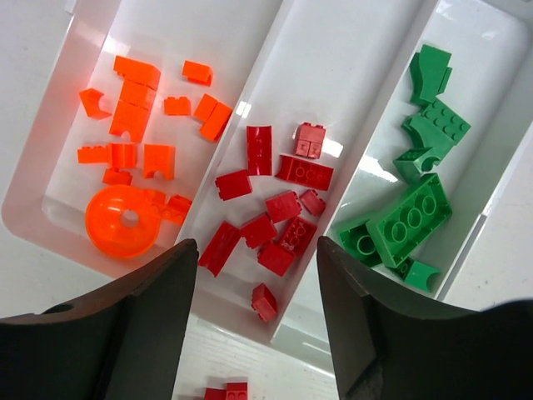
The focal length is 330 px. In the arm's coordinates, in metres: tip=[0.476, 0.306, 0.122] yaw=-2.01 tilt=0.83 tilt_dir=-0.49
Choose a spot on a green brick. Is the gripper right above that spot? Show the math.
Green brick: pixel (404, 224)
Where the gripper would land: (254, 227)
Gap right in the image: about 0.094 m
Gap up in the image: about 0.001 m
Image right, in the arm's axes = (cos(yaw), sin(yaw)) = (cos(-2.01), sin(-2.01)) = (-0.425, -0.905)
Image up, in the arm's axes = (-sin(yaw), cos(yaw)) = (0.905, -0.425)
Move = gap right * image right + gap up * image up = 0.094 * (-0.425, -0.905) + 0.001 * (0.905, -0.425) = (-0.039, -0.085) m
Goal = tip + move = (0.476, 0.306) + (-0.039, -0.085) = (0.437, 0.221) m
Length of the move = sqrt((-0.039)^2 + (-0.085)^2) = 0.094 m
Lined up (within 0.02 m)? 0.094 >= 0.02, so no
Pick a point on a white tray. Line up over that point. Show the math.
White tray: pixel (293, 62)
Where the gripper would land: (254, 227)
Gap right in the image: about 0.027 m
Gap up in the image: about 0.109 m
Image right, in the arm's axes = (cos(yaw), sin(yaw)) = (cos(-2.01), sin(-2.01)) = (-0.425, -0.905)
Image up, in the arm's axes = (-sin(yaw), cos(yaw)) = (0.905, -0.425)
Move = gap right * image right + gap up * image up = 0.027 * (-0.425, -0.905) + 0.109 * (0.905, -0.425) = (0.087, -0.071) m
Goal = tip + move = (0.476, 0.306) + (0.087, -0.071) = (0.563, 0.235) m
Length of the move = sqrt(0.087^2 + (-0.071)^2) = 0.112 m
Already lined up (within 0.02 m)? 0.112 >= 0.02, so no
